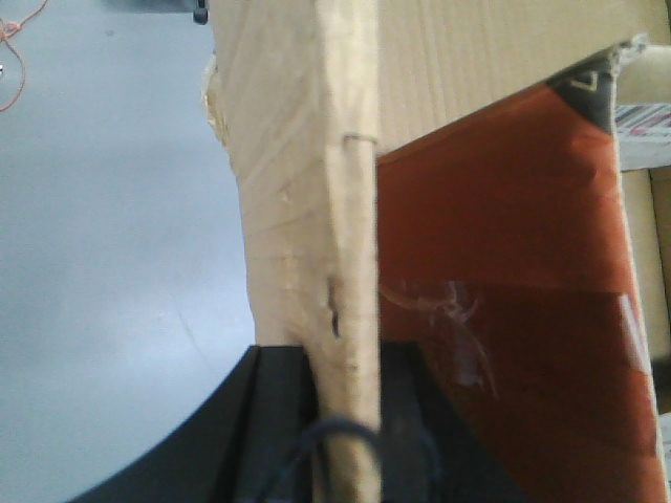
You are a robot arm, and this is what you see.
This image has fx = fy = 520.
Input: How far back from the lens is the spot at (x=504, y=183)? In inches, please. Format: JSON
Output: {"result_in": 5.6}
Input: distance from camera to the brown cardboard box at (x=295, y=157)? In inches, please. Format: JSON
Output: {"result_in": 4.2}
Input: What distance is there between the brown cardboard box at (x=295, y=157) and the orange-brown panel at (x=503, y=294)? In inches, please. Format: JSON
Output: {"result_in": 3.5}
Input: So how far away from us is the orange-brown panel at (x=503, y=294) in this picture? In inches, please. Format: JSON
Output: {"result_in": 6.3}
